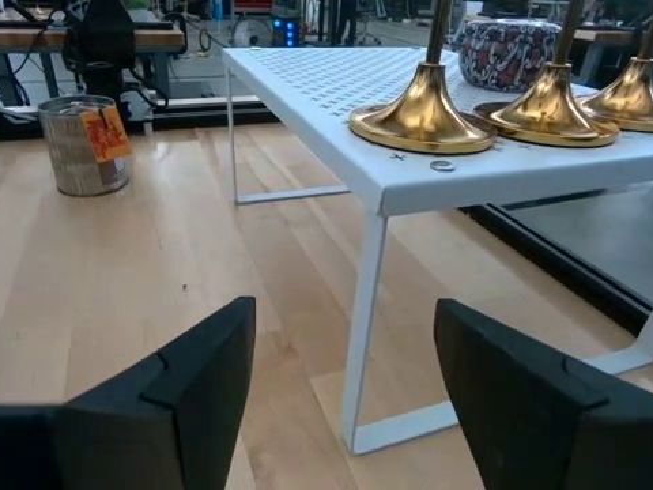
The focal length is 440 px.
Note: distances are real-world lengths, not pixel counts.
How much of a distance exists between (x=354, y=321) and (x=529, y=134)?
0.114m

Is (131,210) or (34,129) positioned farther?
(34,129)

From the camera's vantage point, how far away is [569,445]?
0.062 metres

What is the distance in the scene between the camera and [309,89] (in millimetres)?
270

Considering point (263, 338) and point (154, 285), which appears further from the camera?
point (154, 285)

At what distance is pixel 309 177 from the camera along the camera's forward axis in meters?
0.542

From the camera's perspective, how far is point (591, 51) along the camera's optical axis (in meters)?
2.744

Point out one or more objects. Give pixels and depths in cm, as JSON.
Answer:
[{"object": "patterned purple tin", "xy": [508, 48], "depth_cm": 28.1}]

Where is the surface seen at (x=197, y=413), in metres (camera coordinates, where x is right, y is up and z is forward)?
(-0.019, -0.025, 0.066)

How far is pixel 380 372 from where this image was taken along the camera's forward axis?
281mm

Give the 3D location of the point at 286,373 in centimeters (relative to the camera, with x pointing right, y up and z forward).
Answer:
(-2.5, -8.0, 27.5)

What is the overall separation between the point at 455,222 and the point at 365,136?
0.297m

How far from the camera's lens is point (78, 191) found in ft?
1.505

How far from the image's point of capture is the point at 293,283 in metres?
0.355

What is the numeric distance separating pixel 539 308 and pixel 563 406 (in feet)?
1.033

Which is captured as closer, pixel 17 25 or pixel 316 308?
pixel 316 308

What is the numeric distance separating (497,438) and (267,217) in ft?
1.260

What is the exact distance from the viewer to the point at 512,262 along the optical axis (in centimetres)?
40.4
